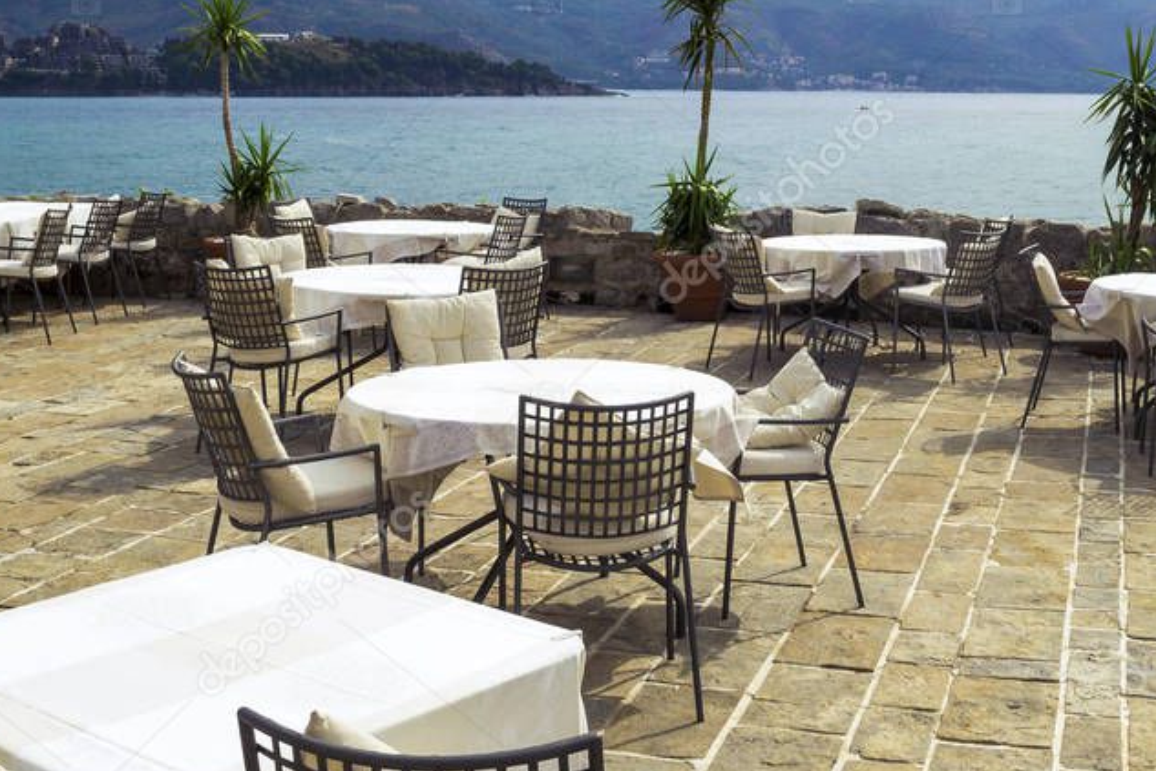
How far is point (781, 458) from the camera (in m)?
4.520
